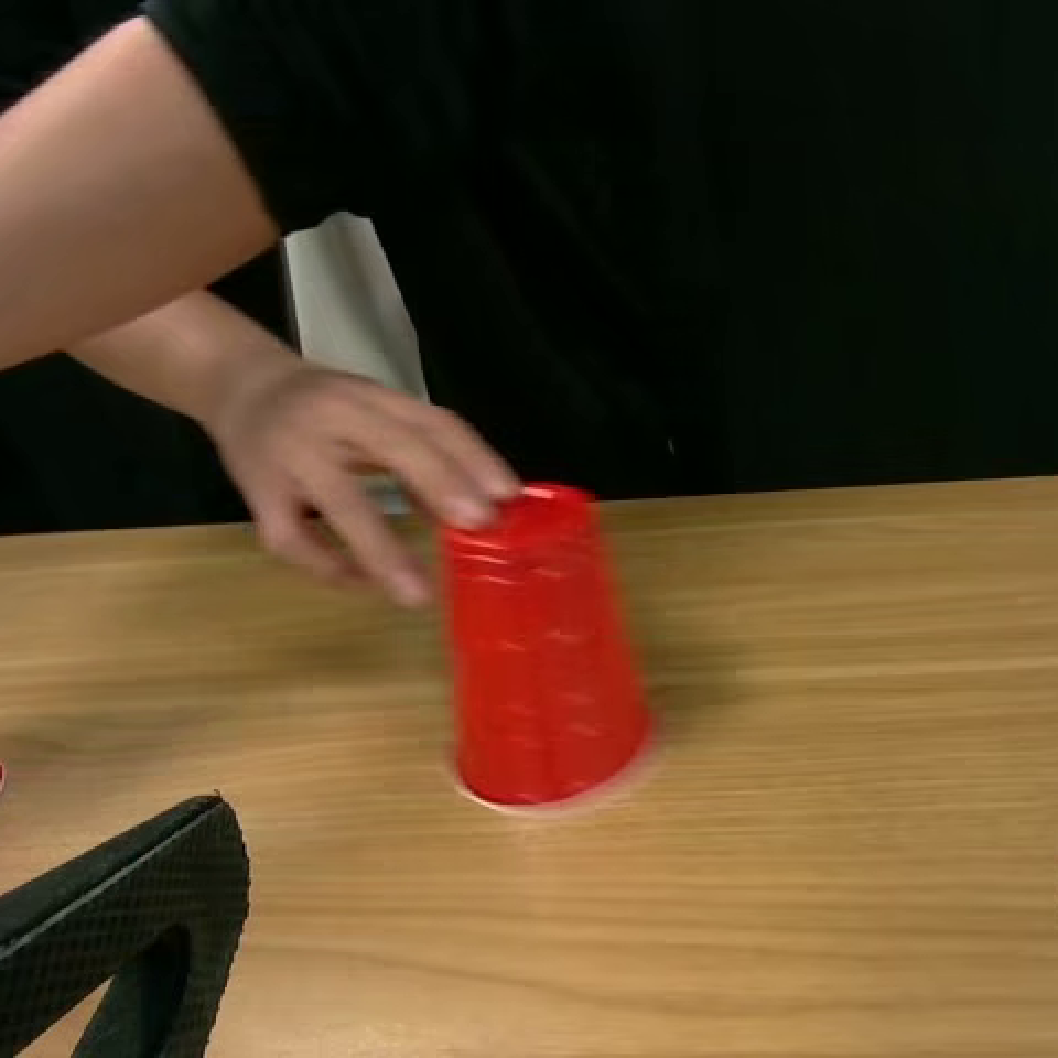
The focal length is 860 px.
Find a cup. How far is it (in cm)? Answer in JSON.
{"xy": [549, 704], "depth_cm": 34.2}
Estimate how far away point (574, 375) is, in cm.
64.5
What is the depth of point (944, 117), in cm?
64.7
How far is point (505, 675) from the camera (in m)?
0.338
